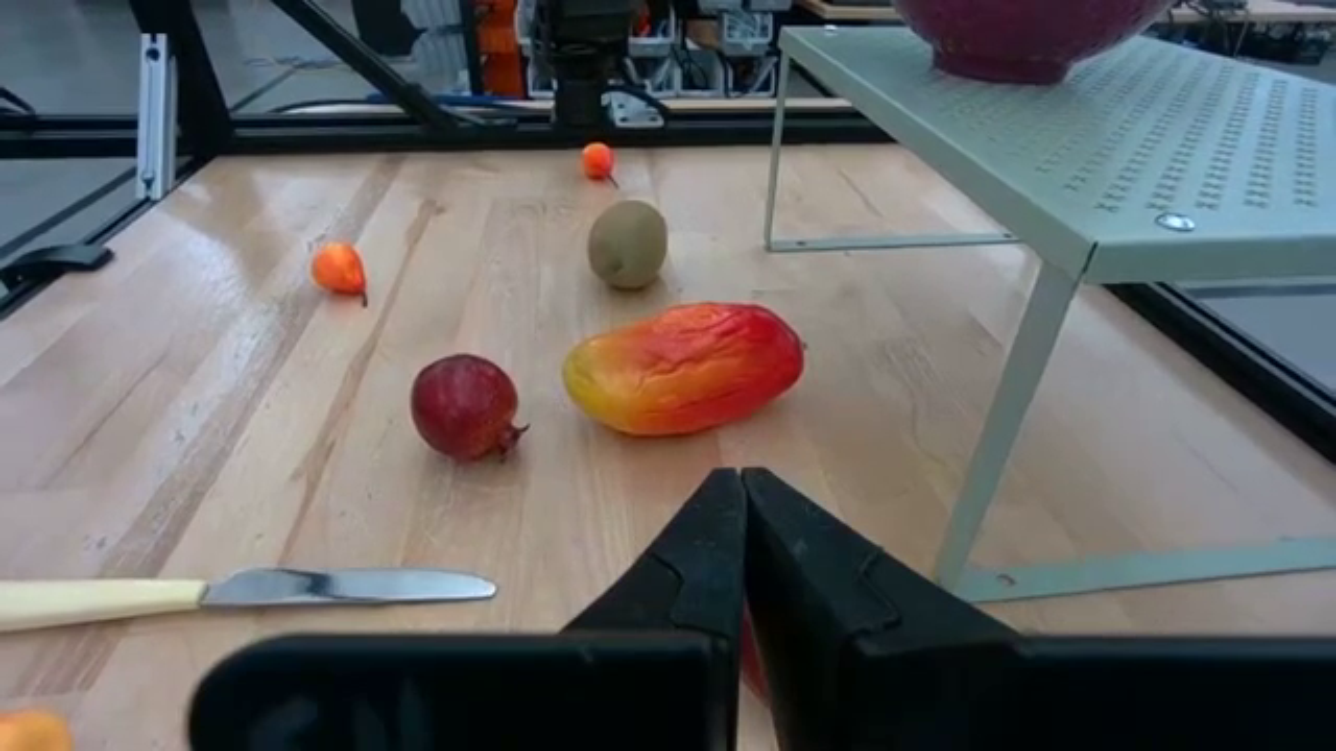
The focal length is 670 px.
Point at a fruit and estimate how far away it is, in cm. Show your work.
Position in the image: (671, 376)
Endpoints: (578, 405), (794, 333)
Span in the image = √((794 − 578)² + (405 − 333)²) = 228 px
Actual span ≈ 11.5 cm
Depth = focal length × actual span / span in the image = 670 × 11.5 / 228 = 33.8 cm
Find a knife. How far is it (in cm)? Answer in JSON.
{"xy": [80, 601], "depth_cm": 24.7}
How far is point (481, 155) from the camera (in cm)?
68.2
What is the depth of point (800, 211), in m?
0.58
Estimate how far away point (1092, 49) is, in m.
0.28
